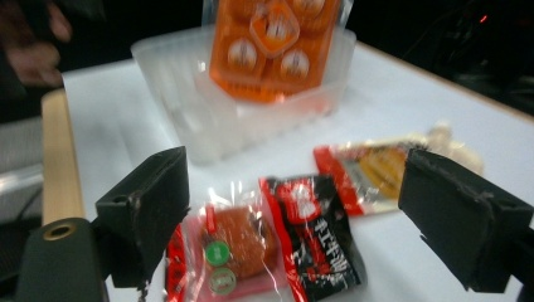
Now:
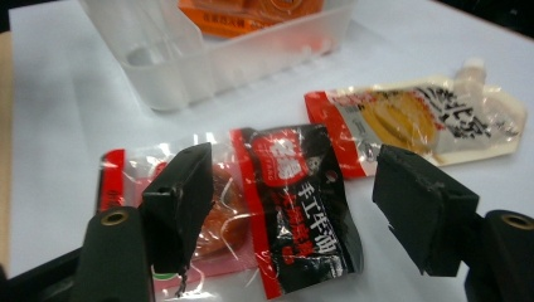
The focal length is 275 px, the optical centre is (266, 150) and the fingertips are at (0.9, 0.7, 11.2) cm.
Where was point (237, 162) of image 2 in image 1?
[266, 205]
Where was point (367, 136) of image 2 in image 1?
[364, 183]
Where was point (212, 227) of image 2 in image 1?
[253, 254]
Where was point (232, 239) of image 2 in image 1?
[269, 264]
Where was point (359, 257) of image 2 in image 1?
[363, 274]
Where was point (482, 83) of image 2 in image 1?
[449, 140]
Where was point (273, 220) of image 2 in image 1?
[298, 249]
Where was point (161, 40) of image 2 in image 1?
[194, 102]
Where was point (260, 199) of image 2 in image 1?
[287, 233]
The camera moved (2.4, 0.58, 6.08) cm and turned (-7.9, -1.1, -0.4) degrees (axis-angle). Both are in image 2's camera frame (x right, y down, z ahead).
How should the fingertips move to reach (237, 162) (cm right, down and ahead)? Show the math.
In image 1: (266, 205)
Lens distortion: small
Corrected for the turn = (266, 205) rotated by (7.9, 1.1, 0.4) degrees = (271, 166)
Parallax in x = 271 - 237 = 34 px
Pixels from centre = 271 - 266 = 5 px
Depth = (focal length * move right - pixels from centre * move ahead) / parallax = (275 * 2.4 - 5 * 6.08) / 34 = (660 - 30.4) / 34 = 629.6 / 34 = 18.5 cm
Right of the camera = (x - centre x) * depth / focal length = (237 - 266) * 18.5 / 275 = -2.0 cm
Down from the camera = (y - centre y) * depth / focal length = (162 - 150) * 18.5 / 275 = 0.8 cm
Offset = (right, down, depth) - fingertips = (-2.0, 0.8, 18.5) - (0.9, 0.7, 11.2) = (-2.9, 0.1, 7.3) cm
Between the fingers? no
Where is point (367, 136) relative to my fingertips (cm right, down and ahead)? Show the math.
In image 1: (364, 183)
Lens distortion: small
Corrected for the turn = (364, 183) rotated by (7.9, 1.1, 0.4) degrees = (369, 146)
Parallax in y = 146 - 136 = 10 px
Pixels from centre = 146 - 150 = -4 px
Depth = (focal length * move down - pixels from centre * move ahead) / parallax = (275 * 0.58 - (-4) * 6.08) / 10 = (159.5 - (-24.32)) / 10 = 183.82 / 10 = 18.4 cm
Right of the camera = (x - centre x) * depth / focal length = (367 - 266) * 18.4 / 275 = 6.8 cm
Down from the camera = (y - centre y) * depth / focal length = (136 - 150) * 18.4 / 275 = -0.9 cm
Offset = (right, down, depth) - fingertips = (6.8, -0.9, 18.4) - (0.9, 0.7, 11.2) = (5.9, -1.6, 7.2) cm
Between the fingers? no
